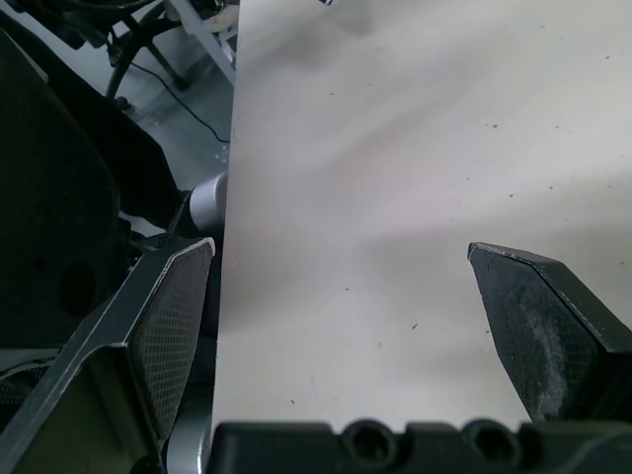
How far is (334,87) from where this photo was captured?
0.728 feet

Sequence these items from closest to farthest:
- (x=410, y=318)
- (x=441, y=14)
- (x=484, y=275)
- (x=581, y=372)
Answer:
(x=581, y=372) → (x=484, y=275) → (x=410, y=318) → (x=441, y=14)

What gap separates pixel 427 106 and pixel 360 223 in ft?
0.224

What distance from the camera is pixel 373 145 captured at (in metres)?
0.193

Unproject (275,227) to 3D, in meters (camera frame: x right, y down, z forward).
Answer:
(-0.022, -0.005, 0.199)

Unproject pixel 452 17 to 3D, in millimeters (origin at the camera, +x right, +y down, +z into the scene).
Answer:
(73, -119, 205)

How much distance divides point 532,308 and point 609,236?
0.084 meters

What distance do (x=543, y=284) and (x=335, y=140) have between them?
15.0 centimetres

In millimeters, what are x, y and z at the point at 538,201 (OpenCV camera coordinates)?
(85, -14, 148)

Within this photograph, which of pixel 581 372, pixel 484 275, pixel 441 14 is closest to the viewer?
pixel 581 372

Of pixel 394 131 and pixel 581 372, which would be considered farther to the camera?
pixel 394 131

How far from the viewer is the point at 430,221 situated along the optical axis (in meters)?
0.163

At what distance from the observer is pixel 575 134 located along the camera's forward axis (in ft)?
0.502

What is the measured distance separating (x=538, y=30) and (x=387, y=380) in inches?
6.84

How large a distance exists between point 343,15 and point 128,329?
24.7cm

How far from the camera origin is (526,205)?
0.488 ft

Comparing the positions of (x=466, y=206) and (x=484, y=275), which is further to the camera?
(x=466, y=206)

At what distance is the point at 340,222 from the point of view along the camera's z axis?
0.600 ft

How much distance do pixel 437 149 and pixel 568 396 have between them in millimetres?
131

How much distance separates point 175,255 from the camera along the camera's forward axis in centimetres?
8.0

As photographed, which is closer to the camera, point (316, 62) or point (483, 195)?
point (483, 195)

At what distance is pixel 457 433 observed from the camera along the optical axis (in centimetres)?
5.2

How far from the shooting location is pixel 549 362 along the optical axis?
2.73 inches
